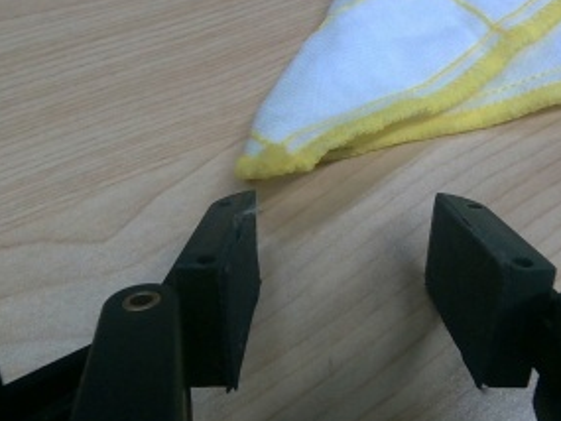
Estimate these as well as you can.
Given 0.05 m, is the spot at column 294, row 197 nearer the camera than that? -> No
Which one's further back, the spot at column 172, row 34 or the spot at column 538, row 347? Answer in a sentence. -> Between the spot at column 172, row 34 and the spot at column 538, row 347, the more distant from the lens is the spot at column 172, row 34.
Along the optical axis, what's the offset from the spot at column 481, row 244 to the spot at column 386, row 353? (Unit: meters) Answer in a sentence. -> How much farther the spot at column 386, row 353 is than the spot at column 481, row 244 from the camera: 0.027 m.
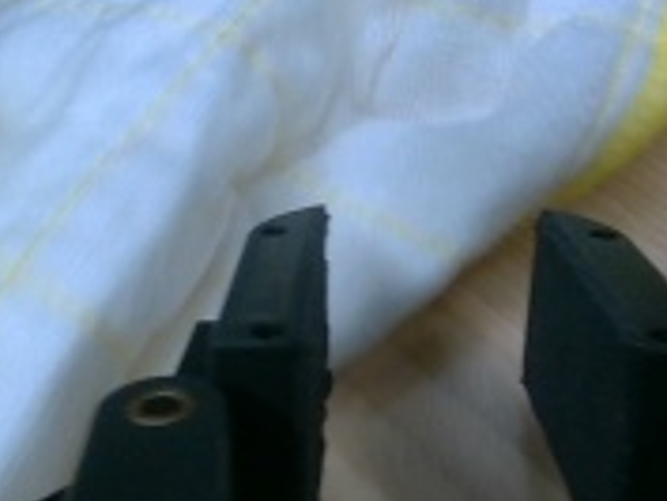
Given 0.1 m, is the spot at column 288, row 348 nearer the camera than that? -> Yes
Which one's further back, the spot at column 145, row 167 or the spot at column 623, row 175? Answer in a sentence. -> Between the spot at column 145, row 167 and the spot at column 623, row 175, the more distant from the lens is the spot at column 623, row 175.
